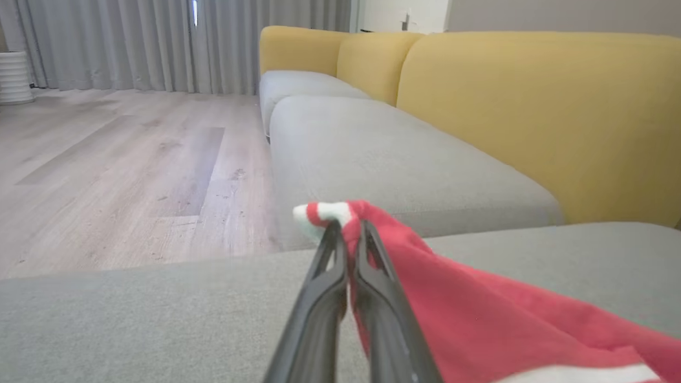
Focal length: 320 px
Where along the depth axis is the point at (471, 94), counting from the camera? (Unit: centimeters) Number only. 102.8
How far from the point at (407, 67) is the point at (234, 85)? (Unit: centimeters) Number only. 235.6
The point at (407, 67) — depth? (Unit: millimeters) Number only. 1485
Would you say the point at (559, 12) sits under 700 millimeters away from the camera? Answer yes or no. No
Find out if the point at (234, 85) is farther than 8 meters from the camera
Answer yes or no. No
